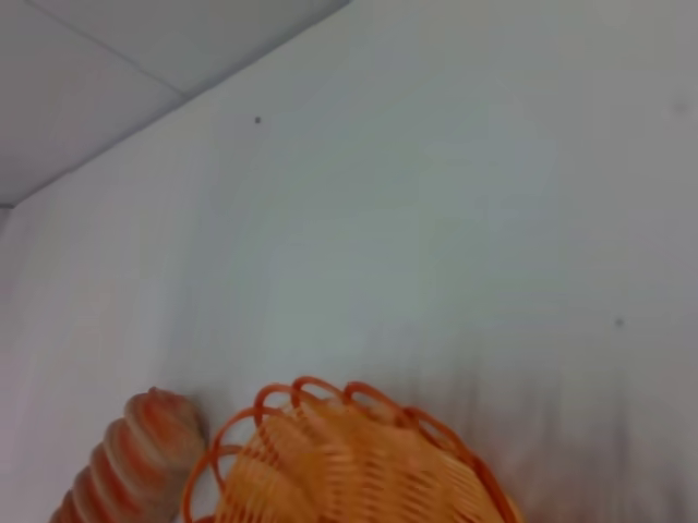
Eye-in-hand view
> Camera distance of the bread seen at x=136, y=458?
(1) 337 millimeters
(2) 132 millimeters
(3) 211 millimeters
1
> What's the distance from my viewpoint to point x=72, y=404?
(1) 502 millimeters
(2) 821 millimeters
(3) 188 millimeters
(4) 307 millimeters
1
> which is deeper point x=659, y=133 or point x=24, y=259
(1) point x=659, y=133
(2) point x=24, y=259
2
> How far is point x=24, y=259 located from the bread seen at x=136, y=458?
(1) 218 millimeters
(2) 50 millimeters
(3) 454 millimeters
(4) 105 millimeters
3
> hey which is further back, point x=633, y=421 or point x=281, y=124
(1) point x=633, y=421
(2) point x=281, y=124
2
> Point x=72, y=404 and point x=303, y=241: distance?
(1) 260 millimeters
(2) 404 millimeters
1
> Need depth of point x=303, y=241 from the camera.
(1) 363 millimeters
(2) 209 millimeters
(3) 631 millimeters
1
